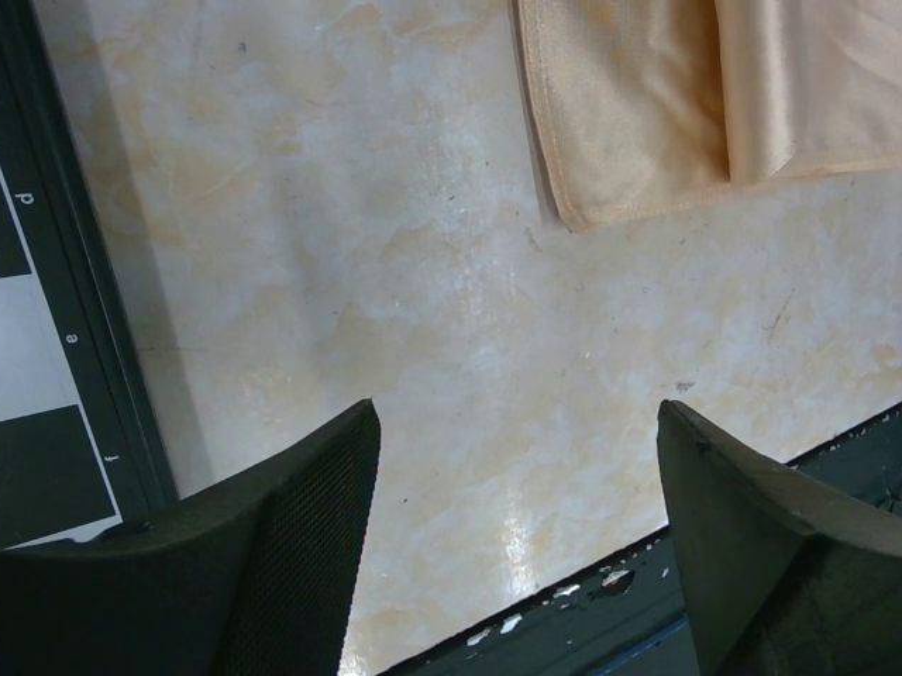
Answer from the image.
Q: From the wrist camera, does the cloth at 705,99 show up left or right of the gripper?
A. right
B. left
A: A
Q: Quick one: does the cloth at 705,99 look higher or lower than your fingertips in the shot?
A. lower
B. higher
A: B
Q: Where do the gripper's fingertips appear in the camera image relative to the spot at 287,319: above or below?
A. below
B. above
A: A
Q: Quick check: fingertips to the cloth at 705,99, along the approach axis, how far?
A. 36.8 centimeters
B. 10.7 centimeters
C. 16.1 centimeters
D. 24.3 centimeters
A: C
